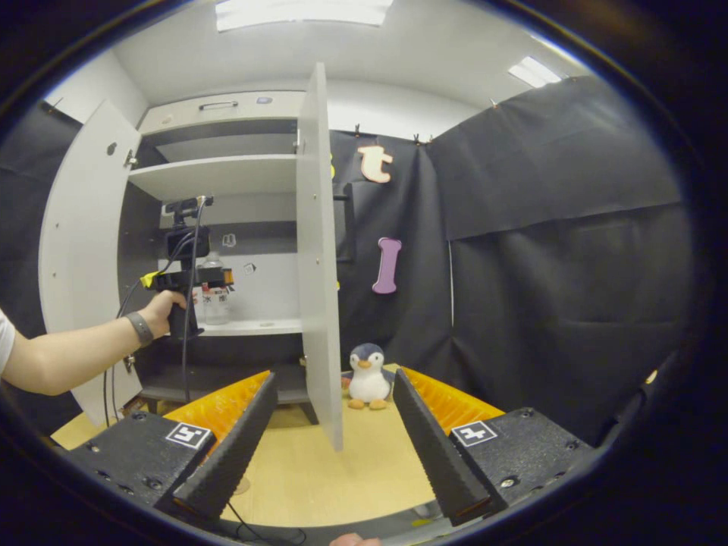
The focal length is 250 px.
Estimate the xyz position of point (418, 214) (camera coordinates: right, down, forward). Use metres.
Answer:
(0.291, -0.347, 1.225)

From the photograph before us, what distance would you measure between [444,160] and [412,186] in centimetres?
26.0

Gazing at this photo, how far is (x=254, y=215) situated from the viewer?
0.749 m

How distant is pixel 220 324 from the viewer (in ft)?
1.781

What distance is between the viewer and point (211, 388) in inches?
22.01

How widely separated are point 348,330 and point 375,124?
1329mm

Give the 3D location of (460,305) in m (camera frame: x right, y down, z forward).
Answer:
(0.519, 0.193, 1.214)

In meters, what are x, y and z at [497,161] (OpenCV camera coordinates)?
(0.620, -0.559, 0.863)

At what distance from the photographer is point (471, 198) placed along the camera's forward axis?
41.49 inches

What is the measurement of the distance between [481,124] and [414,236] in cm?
77.3

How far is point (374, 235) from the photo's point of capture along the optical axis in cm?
115.1

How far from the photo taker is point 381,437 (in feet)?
1.769

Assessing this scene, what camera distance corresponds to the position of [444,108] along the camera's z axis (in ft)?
4.555

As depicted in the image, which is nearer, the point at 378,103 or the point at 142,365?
the point at 142,365

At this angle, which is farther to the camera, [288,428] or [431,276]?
[431,276]

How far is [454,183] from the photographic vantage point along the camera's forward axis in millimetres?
1131

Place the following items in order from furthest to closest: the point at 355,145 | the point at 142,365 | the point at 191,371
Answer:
the point at 355,145 → the point at 191,371 → the point at 142,365

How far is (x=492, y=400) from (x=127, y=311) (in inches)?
60.87

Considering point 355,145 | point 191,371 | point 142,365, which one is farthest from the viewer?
point 355,145

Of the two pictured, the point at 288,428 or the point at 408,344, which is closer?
the point at 288,428

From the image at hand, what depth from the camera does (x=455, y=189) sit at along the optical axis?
1.133m

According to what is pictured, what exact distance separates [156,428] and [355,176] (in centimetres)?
126.3

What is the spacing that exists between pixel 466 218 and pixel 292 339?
39.64 inches
